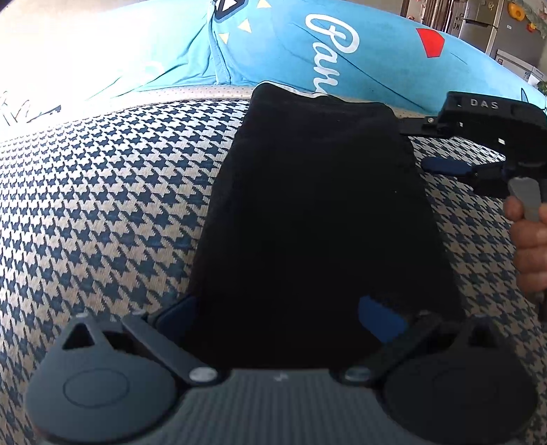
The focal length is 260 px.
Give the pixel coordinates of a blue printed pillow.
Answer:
[310,46]

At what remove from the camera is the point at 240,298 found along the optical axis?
5.50 inches

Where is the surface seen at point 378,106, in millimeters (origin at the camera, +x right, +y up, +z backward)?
(127, 144, -280)

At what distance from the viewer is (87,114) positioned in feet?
1.05

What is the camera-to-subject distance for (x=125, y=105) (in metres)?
0.33

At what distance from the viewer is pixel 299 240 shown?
164 millimetres

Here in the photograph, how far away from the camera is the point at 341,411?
4.5 centimetres

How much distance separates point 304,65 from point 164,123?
0.21 metres

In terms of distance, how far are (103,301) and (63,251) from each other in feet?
0.23

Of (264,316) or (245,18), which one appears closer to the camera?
(264,316)

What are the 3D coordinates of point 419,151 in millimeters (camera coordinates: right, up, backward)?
(180, 91, -282)

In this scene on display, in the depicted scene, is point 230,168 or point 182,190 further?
point 182,190

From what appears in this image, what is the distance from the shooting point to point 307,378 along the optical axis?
0.190ft

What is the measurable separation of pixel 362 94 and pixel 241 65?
0.609 feet

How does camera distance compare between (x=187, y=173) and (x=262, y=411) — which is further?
(x=187, y=173)

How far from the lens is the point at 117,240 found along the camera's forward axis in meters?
0.18

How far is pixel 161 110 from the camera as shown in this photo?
1.019ft

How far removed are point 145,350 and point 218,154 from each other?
0.680 feet

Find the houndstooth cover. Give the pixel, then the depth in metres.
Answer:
(99, 204), 0.203 metres

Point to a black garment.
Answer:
(317, 211)
